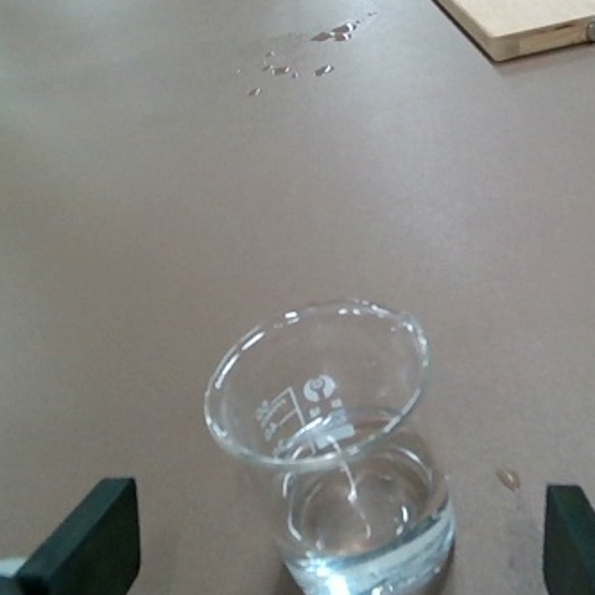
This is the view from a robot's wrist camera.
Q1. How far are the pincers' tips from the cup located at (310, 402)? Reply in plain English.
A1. Around 4.2 cm to the cup located at (310, 402).

